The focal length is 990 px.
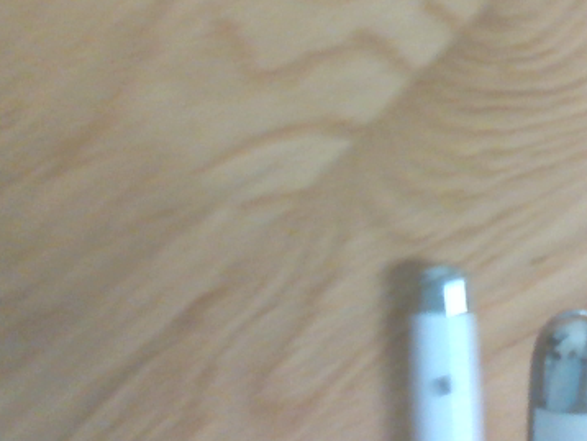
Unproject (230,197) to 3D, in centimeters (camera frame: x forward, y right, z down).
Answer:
(28.3, -1.8, -0.7)

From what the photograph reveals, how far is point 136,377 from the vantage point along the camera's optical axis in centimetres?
28.3

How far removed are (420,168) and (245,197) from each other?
0.050 m

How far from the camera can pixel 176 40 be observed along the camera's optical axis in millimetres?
283

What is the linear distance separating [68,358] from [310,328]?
0.067 meters

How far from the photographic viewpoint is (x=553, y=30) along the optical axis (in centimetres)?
27.5

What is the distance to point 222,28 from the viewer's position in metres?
0.283

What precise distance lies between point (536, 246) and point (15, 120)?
0.492 feet

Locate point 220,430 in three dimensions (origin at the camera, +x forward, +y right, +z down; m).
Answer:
(0.282, -0.020, 0.058)

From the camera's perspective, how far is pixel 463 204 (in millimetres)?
278

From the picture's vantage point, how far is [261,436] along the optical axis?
28.2 centimetres

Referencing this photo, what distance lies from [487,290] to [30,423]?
13.1 centimetres

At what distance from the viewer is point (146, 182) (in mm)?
284

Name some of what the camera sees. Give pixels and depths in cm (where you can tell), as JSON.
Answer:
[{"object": "spoon handle", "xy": [579, 435]}, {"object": "white-handled fork", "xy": [445, 435], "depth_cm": 26.3}]

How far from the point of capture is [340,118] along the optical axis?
28.1 centimetres
